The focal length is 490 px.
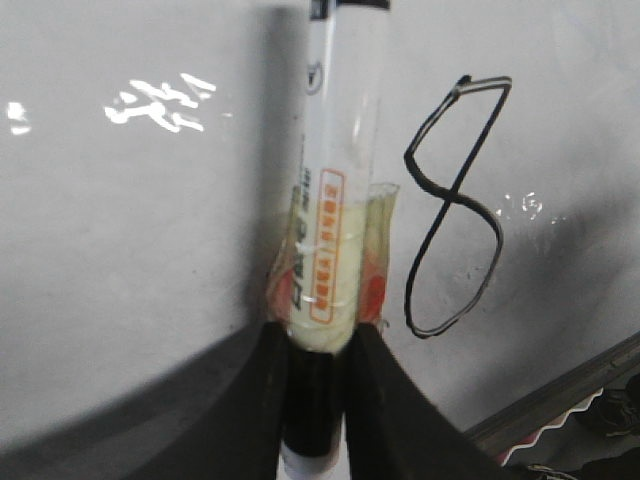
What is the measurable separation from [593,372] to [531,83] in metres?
0.177

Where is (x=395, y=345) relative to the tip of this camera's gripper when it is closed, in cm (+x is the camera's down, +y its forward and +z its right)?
(0.9, 5.1, 2.6)

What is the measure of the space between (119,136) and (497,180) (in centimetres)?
12.4

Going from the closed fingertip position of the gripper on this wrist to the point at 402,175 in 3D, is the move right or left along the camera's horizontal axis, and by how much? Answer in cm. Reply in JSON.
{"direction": "right", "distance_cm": 2.4}

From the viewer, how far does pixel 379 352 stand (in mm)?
98

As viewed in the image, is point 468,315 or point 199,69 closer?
point 199,69

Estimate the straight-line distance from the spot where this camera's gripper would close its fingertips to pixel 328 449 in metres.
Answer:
0.021

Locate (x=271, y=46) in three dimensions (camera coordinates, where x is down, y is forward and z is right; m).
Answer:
(-0.039, 0.110, -0.011)

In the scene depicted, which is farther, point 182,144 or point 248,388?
point 182,144

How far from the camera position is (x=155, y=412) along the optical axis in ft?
0.402

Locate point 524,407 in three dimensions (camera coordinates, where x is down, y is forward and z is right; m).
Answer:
(0.087, 0.232, 0.095)

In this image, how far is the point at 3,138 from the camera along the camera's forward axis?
3.50 inches

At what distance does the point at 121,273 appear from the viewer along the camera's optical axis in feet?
0.353

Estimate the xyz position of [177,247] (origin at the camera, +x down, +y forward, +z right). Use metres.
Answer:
(0.006, 0.113, -0.033)

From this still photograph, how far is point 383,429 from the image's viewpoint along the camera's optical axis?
73mm

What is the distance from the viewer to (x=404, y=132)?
0.460 feet

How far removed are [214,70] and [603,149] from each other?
171 millimetres

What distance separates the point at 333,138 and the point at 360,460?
6.0 centimetres

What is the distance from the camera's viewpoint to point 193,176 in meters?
0.110

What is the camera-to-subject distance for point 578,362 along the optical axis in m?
0.255

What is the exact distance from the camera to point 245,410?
0.077 meters

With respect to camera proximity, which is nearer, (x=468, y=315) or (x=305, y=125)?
(x=305, y=125)

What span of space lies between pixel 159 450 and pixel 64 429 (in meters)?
0.025

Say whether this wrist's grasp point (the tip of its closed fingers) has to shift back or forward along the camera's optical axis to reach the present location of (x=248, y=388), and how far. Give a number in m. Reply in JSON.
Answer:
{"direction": "back", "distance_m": 0.033}

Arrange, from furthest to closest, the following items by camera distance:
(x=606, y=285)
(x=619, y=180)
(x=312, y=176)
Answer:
(x=606, y=285) → (x=619, y=180) → (x=312, y=176)

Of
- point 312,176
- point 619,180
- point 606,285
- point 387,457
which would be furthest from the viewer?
point 606,285

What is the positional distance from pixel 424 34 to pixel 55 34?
0.089 metres
